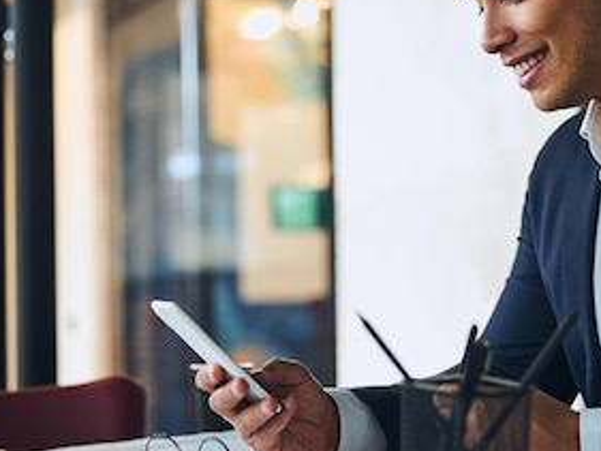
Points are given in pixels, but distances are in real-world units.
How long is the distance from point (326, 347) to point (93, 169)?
1608 mm

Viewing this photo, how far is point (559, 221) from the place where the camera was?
202cm

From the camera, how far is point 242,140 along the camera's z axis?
8706mm

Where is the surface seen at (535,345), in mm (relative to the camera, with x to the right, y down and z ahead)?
(332, 169, 2098)

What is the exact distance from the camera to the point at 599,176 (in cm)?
200

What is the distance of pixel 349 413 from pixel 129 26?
6.77 m

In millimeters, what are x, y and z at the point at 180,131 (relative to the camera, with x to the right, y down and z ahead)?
(-650, -511, 8135)

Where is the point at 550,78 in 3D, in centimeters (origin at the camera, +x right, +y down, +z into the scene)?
(35, -21, 208)

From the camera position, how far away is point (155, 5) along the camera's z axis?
8141mm

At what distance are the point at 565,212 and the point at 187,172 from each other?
6263mm

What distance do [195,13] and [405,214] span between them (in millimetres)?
4020

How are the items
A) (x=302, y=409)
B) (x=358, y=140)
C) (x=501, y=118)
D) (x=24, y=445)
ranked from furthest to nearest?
(x=358, y=140)
(x=501, y=118)
(x=24, y=445)
(x=302, y=409)

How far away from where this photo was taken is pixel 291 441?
1.64 m

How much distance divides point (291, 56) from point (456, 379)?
24.5ft

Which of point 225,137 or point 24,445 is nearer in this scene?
point 24,445

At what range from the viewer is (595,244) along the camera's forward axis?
1.96 m

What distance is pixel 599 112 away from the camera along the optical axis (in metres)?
2.07

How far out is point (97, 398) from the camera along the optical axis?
2.46 metres

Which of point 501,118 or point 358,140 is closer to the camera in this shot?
point 501,118

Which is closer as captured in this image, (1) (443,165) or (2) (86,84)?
(1) (443,165)

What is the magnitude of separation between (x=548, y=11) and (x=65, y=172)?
6.52m

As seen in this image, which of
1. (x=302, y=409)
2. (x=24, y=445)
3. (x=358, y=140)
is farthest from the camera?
(x=358, y=140)

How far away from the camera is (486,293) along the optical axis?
12.6 feet
